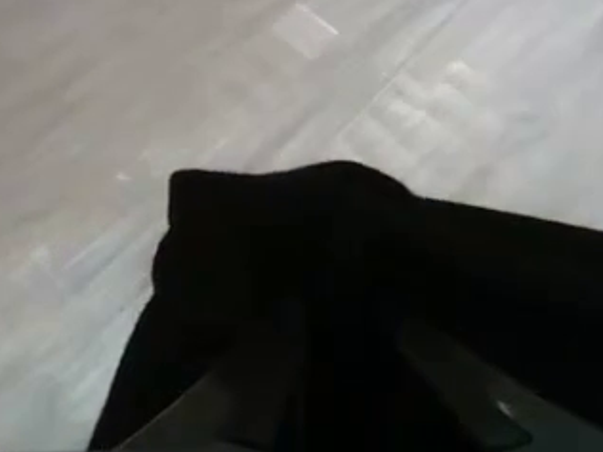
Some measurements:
> Could you tell me how far apart the spot at x=582, y=65 and the spot at x=136, y=69 really are? Tell me briefly.
Around 3.2 inches.
> Which has the larger distance to the camera, the spot at x=62, y=193 or the spot at x=418, y=338? Tell me briefly.
the spot at x=62, y=193
> Say whether the spot at x=428, y=374 sits closer to the lens than the spot at x=582, y=65 does.
yes
> In three-dimensional space, how far apart are the spot at x=418, y=338 and the spot at x=62, y=193? Answer in a sentence.
I'd say 2.6 inches.
> Could you estimate how far the spot at x=63, y=73 is from the camera? Tell me briefly.
About 4.4 inches from the camera.
> How far from the camera would you say the spot at x=136, y=69 is? Tell me briefly.
Approximately 4.4 inches.
